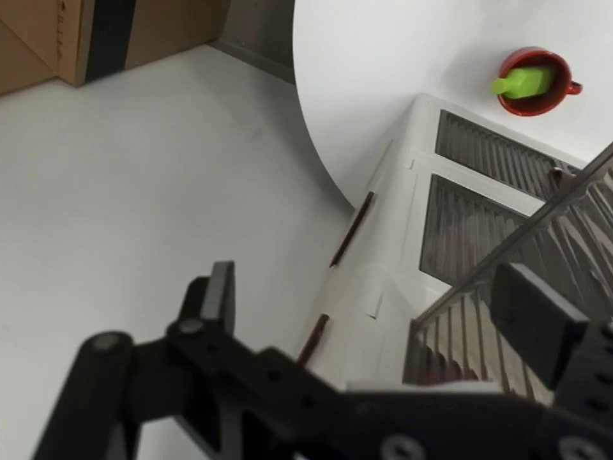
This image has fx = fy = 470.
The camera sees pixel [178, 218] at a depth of 32 in.
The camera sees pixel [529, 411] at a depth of 4 in.
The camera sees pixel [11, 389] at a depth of 19 in.
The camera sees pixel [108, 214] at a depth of 30 in.
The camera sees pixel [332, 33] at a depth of 32 in.
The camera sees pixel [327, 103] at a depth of 35 in.
